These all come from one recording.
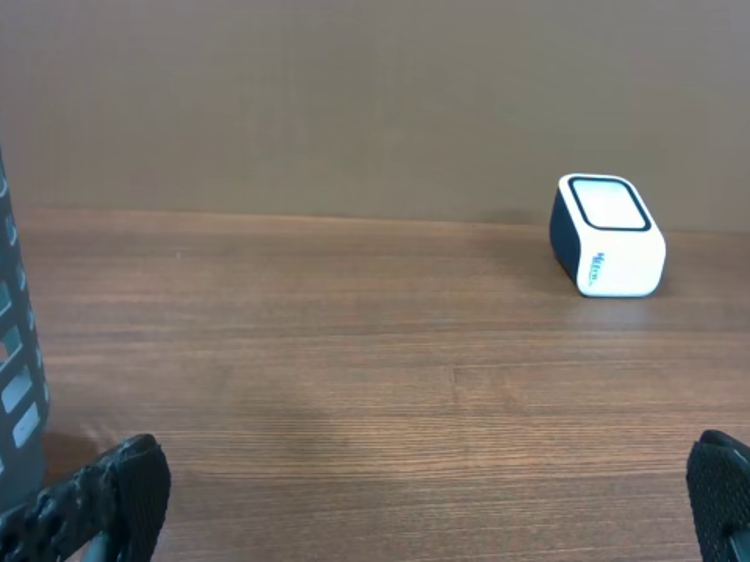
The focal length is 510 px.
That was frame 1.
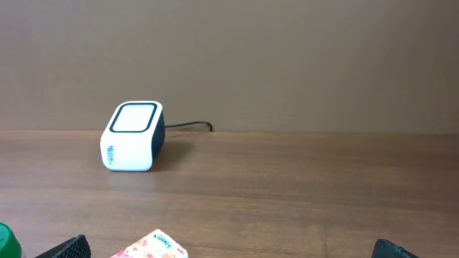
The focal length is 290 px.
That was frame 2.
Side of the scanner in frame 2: left.
